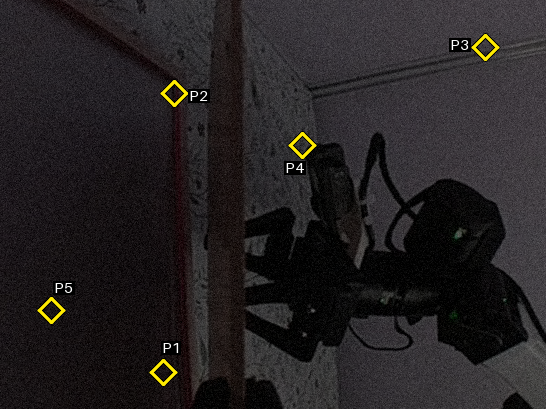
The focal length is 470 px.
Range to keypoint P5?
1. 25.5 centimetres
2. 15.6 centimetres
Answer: 1.
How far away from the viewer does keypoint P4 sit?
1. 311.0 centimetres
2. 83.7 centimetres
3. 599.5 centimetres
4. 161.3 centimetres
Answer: 2.
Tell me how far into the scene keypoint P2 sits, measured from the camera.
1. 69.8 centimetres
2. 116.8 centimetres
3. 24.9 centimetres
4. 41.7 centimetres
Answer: 4.
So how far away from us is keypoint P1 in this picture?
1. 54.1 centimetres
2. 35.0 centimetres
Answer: 2.
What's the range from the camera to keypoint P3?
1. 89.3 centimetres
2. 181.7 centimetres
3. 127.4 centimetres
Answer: 1.
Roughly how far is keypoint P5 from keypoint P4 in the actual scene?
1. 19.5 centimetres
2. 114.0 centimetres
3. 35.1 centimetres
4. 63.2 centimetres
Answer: 4.
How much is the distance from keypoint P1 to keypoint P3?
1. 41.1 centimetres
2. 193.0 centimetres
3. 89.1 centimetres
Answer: 3.
